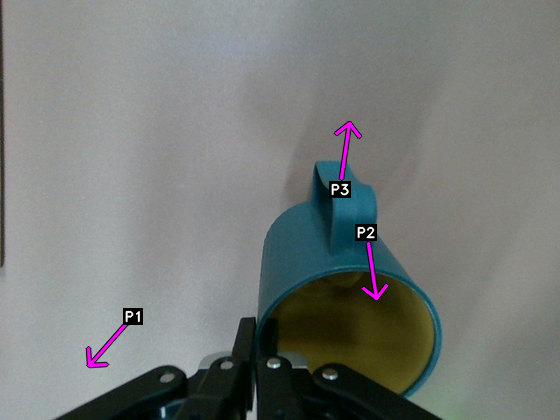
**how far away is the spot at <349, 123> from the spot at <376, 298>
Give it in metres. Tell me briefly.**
distance from the spot at <376, 298> to the spot at <349, 123> is roughly 0.120 m

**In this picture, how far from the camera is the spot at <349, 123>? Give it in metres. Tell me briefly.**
From the lens, the spot at <349, 123> is about 0.238 m away.

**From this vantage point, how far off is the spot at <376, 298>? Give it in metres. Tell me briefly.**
In this image, the depth of the spot at <376, 298> is roughly 0.198 m.

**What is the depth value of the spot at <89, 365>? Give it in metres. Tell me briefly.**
The spot at <89, 365> appears at a camera distance of 0.299 m.

